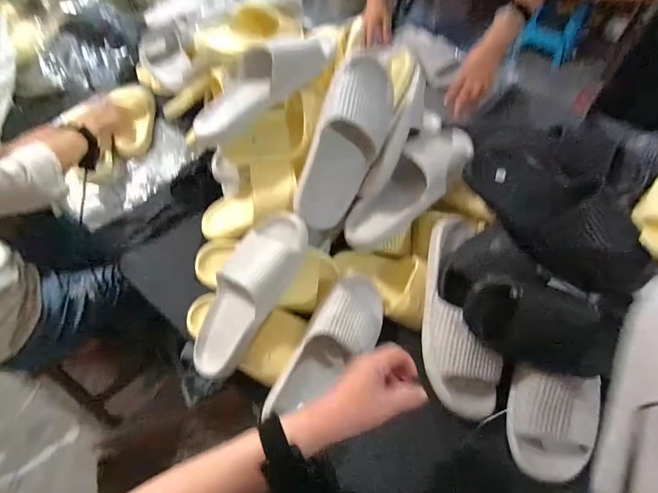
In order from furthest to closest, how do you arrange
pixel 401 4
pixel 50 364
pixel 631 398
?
pixel 401 4 → pixel 50 364 → pixel 631 398

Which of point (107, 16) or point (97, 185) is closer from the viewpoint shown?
point (97, 185)

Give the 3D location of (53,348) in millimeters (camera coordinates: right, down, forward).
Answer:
(-672, 249, 875)

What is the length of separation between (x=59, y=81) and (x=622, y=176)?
49.42 inches

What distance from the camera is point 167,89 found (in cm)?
87.0

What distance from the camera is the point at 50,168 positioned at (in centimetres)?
63.9

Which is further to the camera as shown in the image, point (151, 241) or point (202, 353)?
point (151, 241)

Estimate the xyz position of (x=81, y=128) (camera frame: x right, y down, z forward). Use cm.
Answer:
(-50.5, -24.0, 73.2)

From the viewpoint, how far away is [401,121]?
23.14 inches

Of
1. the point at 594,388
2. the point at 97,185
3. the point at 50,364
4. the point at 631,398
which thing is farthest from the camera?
the point at 50,364

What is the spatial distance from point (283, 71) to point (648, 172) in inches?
23.19

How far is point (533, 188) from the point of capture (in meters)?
0.53

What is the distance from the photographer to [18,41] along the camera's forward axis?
932mm

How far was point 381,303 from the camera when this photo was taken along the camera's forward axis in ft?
1.87

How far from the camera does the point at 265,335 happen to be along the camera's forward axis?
0.53 m

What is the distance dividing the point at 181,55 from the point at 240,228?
1.754 ft

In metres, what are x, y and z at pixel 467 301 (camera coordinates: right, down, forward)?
(0.185, 0.074, 0.481)

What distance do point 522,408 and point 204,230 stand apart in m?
0.57

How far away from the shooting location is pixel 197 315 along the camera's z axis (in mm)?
587

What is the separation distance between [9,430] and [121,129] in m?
1.22

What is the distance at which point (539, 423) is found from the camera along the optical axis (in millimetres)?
481

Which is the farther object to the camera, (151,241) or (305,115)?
(151,241)

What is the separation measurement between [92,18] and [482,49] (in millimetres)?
995
